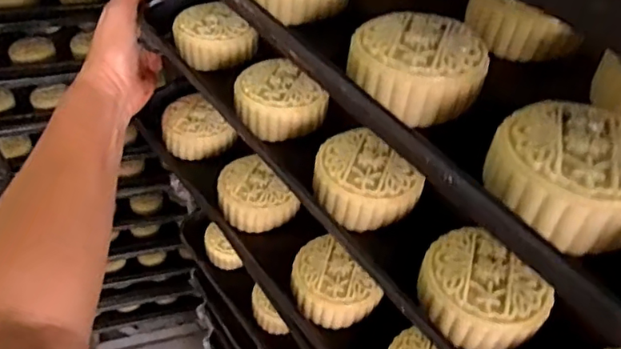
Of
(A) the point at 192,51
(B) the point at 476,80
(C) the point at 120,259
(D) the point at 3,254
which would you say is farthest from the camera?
(C) the point at 120,259

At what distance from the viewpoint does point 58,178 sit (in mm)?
397

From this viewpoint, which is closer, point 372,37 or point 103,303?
point 372,37

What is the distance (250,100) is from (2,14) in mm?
644

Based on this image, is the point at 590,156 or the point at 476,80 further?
the point at 476,80

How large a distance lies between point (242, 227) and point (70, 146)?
5.53 inches

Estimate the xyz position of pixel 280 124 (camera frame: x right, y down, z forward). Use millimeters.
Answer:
(-20, -34, 388)

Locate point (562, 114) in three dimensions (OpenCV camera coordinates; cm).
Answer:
(10.6, -2.5, 23.9)

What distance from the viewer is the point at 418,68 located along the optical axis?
260 millimetres

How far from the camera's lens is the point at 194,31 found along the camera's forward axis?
44.6cm

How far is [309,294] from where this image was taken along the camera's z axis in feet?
1.290

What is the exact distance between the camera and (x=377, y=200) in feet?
1.097

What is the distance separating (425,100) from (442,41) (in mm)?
34

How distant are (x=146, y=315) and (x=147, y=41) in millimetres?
1118

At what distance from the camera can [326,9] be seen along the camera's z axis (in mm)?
332

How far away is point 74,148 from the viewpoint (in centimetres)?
41.4

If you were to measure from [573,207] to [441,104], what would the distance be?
80 millimetres

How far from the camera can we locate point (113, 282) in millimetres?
1304

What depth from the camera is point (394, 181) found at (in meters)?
0.339

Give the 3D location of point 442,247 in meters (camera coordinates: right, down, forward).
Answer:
(0.072, 0.040, 0.311)

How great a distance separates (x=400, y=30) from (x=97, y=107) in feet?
0.866

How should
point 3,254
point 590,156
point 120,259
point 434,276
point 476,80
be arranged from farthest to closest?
point 120,259 > point 3,254 > point 434,276 > point 476,80 > point 590,156

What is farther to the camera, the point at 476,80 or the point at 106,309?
the point at 106,309
